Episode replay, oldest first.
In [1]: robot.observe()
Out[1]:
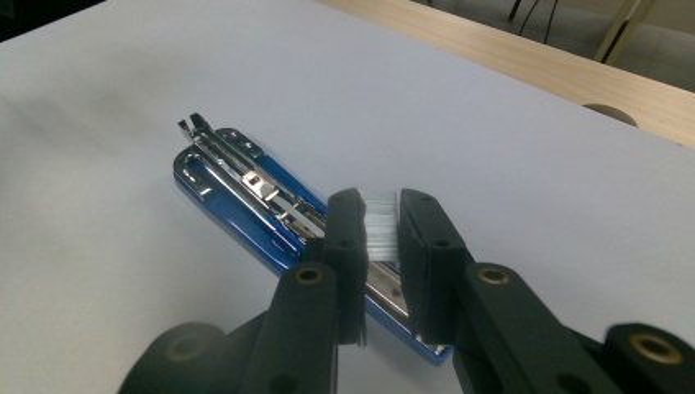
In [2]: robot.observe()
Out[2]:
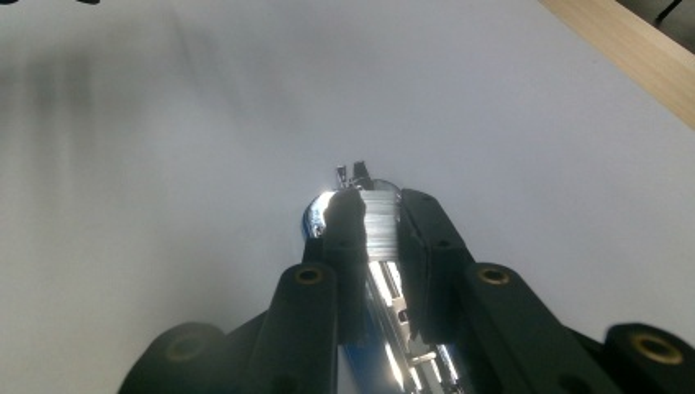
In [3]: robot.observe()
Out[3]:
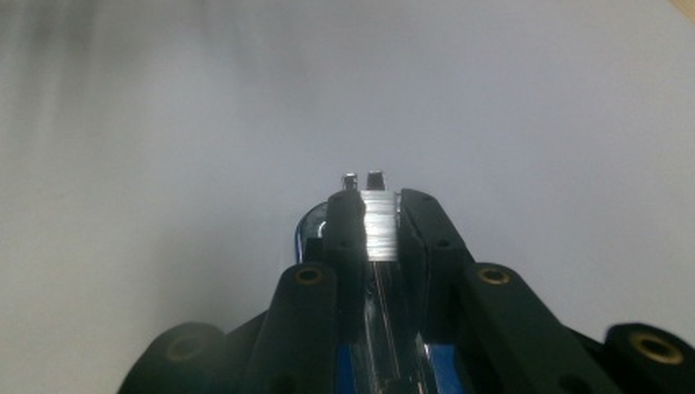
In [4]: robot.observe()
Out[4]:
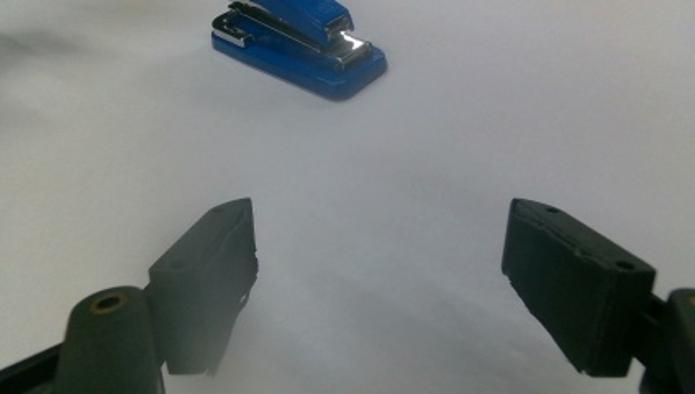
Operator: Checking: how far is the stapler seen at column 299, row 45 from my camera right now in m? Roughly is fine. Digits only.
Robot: 0.22
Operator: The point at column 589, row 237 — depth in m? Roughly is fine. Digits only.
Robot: 0.07
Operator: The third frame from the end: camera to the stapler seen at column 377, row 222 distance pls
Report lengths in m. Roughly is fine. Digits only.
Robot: 0.09
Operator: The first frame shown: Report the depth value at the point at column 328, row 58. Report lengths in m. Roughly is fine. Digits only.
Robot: 0.34
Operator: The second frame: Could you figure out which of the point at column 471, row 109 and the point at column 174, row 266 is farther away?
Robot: point at column 471, row 109
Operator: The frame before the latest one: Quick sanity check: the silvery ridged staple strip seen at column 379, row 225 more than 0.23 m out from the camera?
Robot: No
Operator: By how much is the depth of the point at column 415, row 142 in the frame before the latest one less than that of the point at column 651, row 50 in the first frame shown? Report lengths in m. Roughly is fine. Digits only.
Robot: 0.98
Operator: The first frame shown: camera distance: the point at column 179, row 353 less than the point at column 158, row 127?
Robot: Yes
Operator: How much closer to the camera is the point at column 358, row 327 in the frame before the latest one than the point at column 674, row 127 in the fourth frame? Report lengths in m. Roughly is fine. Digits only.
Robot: 0.09
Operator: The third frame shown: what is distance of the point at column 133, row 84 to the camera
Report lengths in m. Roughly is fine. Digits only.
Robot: 0.21
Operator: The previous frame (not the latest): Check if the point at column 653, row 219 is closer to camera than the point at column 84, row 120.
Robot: Yes
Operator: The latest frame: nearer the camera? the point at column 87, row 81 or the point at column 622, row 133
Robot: point at column 622, row 133
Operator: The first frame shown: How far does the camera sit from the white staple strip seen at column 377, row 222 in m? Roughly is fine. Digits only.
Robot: 0.09
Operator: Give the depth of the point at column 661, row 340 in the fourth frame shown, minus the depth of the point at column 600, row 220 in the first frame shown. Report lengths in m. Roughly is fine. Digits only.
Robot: -0.16
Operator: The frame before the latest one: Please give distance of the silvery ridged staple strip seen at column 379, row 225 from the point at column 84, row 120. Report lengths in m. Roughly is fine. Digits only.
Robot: 0.19
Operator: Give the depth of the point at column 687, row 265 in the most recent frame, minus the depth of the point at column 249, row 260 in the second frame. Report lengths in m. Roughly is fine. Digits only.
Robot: -0.06
